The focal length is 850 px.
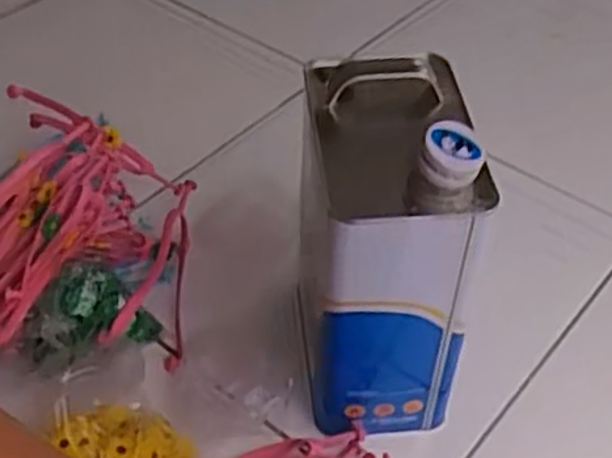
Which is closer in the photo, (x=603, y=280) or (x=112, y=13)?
(x=603, y=280)

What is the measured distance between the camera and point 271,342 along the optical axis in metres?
0.745

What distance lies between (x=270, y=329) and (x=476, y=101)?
1.604 feet

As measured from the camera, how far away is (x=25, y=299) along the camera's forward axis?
64.2 centimetres

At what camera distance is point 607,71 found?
106.8cm

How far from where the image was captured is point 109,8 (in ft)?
3.529

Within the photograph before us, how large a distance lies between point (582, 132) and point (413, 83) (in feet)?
1.825

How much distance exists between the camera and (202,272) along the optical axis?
0.793 m

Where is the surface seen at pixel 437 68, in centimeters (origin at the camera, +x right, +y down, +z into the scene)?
(9.1, -11.2, 59.2)

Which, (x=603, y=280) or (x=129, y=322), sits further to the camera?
(x=603, y=280)

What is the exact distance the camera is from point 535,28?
42.99 inches

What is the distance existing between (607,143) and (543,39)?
159 mm

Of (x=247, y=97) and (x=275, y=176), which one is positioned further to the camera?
(x=247, y=97)

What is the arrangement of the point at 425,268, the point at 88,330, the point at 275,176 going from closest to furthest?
the point at 425,268
the point at 88,330
the point at 275,176

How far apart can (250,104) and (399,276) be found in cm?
58.6

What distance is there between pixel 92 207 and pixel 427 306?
0.998 ft

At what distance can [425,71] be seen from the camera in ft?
1.853

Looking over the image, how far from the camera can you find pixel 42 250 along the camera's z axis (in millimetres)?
679

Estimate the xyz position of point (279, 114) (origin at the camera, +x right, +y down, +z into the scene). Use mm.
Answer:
(-28, -124, 913)

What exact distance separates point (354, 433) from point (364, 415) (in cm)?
1.6

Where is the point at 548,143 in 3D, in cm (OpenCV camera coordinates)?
(30.1, -10.7, 105.5)

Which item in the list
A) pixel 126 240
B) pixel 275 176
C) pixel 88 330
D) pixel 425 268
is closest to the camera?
pixel 425 268

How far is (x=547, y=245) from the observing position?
799mm
